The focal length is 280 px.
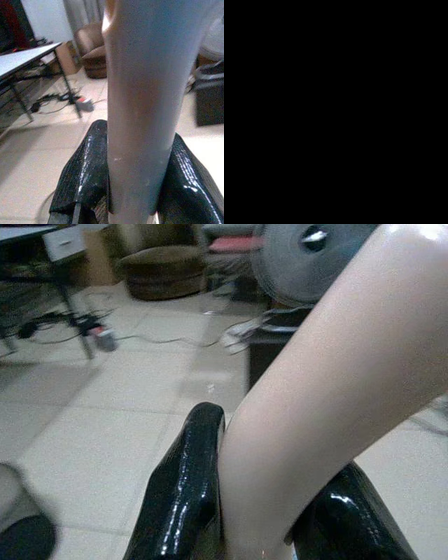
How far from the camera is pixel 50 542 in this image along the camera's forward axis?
2.598 feet

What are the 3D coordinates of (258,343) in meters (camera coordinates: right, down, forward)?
(0.124, -0.169, 1.028)

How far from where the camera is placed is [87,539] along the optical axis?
81.4 cm

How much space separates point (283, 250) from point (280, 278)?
0.090 metres

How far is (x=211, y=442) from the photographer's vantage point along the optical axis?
0.066 meters

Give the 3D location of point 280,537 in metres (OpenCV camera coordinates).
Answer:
(0.013, 0.034, 0.065)

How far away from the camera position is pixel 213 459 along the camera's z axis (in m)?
0.062

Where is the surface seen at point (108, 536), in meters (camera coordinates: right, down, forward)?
(-0.335, 0.422, 0.816)

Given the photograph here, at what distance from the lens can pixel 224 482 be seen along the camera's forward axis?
6.2 centimetres

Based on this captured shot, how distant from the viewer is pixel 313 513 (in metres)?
0.058

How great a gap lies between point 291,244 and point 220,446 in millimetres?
1044

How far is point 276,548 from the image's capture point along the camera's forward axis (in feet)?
0.223

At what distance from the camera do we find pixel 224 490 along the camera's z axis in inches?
2.45

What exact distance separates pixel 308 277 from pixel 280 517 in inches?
41.16

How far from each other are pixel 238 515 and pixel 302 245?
3.442ft

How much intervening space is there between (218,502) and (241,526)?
0.036ft

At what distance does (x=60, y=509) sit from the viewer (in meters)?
0.876
